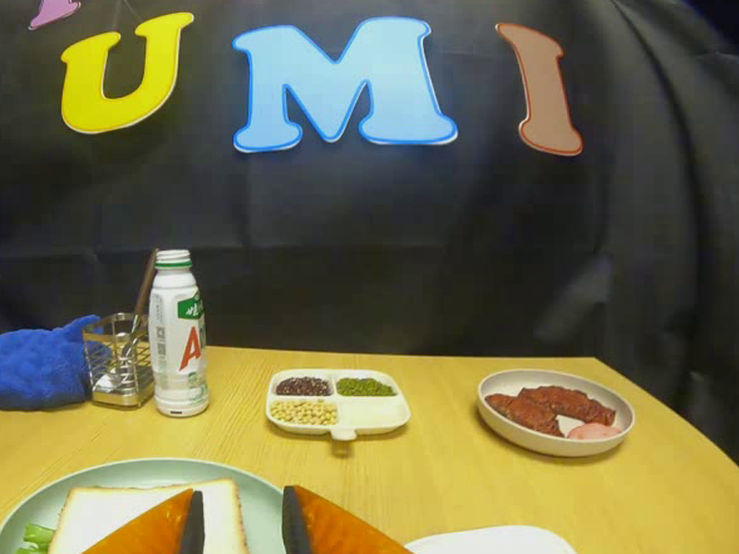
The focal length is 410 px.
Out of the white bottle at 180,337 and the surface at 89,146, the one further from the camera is the surface at 89,146.
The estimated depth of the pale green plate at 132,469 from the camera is 9 inches.
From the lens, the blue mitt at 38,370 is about 13 inches away.
